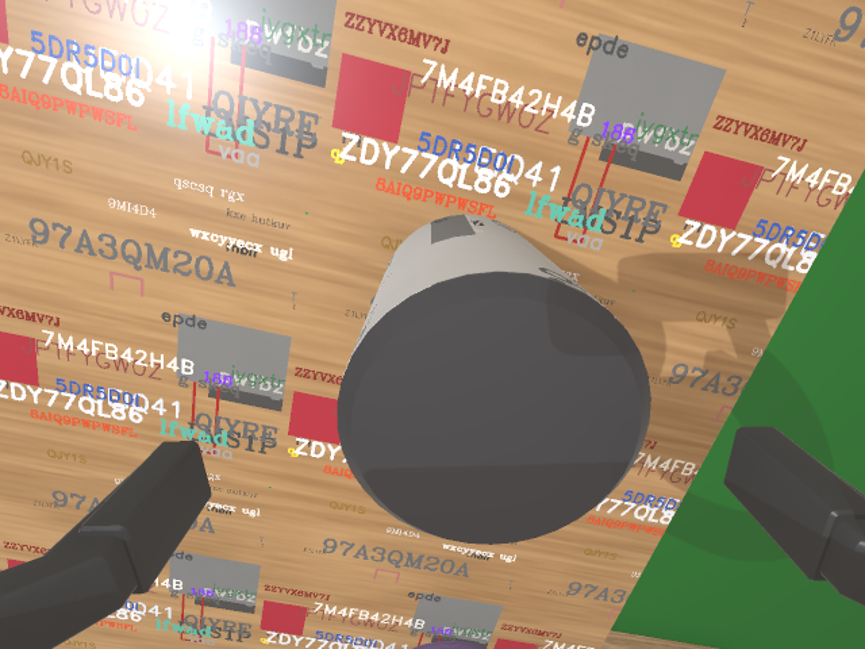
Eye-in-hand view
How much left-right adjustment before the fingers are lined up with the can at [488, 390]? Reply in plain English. To line the gripper up with the can at [488, 390], it needs to move 0.005 m to the right.
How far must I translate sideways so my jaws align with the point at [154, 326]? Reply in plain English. The sideways correction needed to align the end effector with the point at [154, 326] is 0.139 m to the left.
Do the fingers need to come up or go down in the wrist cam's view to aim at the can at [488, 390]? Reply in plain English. In my own camera frame, to point at the can at [488, 390] I have to go up.
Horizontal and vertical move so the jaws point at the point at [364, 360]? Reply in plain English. In the plane perpendicular to the gripper's axis, the tool must move to align with the point at [364, 360] by 0.022 m to the left and 0.018 m up.
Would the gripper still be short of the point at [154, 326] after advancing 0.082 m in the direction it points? yes
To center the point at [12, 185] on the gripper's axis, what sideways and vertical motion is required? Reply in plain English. You point straight at the point at [12, 185] after moving 0.185 m to the left and 0.049 m up.
